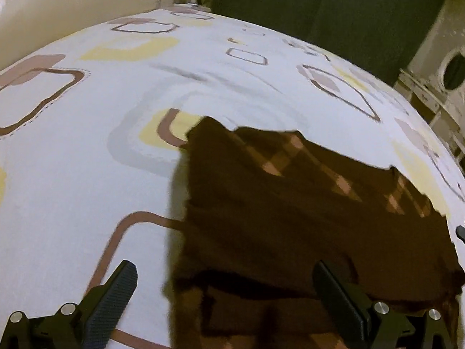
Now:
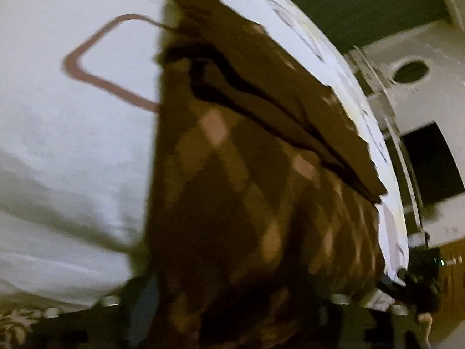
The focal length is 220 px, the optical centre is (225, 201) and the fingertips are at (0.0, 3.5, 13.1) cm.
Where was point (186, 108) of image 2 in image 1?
out of view
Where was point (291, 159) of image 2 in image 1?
out of view
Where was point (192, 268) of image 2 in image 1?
out of view
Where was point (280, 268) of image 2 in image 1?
out of view
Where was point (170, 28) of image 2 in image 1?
[179, 222]
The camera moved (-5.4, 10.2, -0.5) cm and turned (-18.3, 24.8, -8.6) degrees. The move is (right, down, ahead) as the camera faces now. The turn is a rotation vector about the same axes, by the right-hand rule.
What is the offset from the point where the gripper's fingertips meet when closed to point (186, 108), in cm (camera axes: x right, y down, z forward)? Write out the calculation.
In image 1: out of view, so can't triangulate
Depth ≈ 11.6 cm
Right of the camera ≈ -2.2 cm
Down from the camera ≈ -5.3 cm
Offset = (right, down, depth) − fingertips = (-2.2, -5.3, 11.6) − (0.0, 3.5, 13.1) = (-2.2, -8.8, -1.5) cm
Would closing now pinch that exact spot? no
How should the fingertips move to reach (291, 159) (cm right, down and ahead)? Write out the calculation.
In image 1: out of view, so can't triangulate
Depth ≈ 16.6 cm
Right of the camera ≈ 5.2 cm
Down from the camera ≈ -3.3 cm
Offset = (right, down, depth) − fingertips = (5.2, -3.3, 16.6) − (0.0, 3.5, 13.1) = (5.2, -6.8, 3.5) cm
Would closing now pinch that exact spot? no
